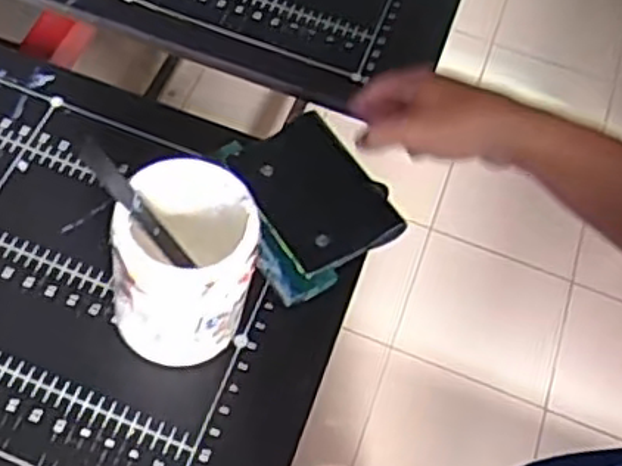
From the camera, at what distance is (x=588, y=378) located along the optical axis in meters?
1.851

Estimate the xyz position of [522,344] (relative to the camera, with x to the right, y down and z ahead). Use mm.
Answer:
(445, 240, 1870)

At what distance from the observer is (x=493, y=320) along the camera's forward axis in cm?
187.5

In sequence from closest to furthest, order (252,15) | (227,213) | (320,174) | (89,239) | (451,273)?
(227,213) → (89,239) → (320,174) → (252,15) → (451,273)

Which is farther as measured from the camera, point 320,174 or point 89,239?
point 320,174

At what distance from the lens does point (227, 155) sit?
76.0cm

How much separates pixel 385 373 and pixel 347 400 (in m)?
0.093

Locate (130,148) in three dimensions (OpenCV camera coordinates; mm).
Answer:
(-171, -80, 780)

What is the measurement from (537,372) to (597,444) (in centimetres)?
19.3

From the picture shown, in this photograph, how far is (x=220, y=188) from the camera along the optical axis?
24.00 inches

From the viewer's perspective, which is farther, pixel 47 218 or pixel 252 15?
pixel 252 15

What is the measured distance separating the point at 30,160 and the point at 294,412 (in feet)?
1.082

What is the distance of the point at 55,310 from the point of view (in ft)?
2.173

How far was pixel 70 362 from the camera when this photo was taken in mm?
638

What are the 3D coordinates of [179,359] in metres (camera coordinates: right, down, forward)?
(-0.103, 0.099, 0.644)

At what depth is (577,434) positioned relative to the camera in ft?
5.638

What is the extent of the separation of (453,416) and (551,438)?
0.624 feet

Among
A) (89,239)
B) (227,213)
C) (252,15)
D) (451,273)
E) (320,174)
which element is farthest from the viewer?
(451,273)

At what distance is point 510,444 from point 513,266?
42.1 cm

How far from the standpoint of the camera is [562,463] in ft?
1.555

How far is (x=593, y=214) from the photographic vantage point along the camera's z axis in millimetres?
558

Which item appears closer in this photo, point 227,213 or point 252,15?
point 227,213

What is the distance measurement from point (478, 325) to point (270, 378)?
126.8cm
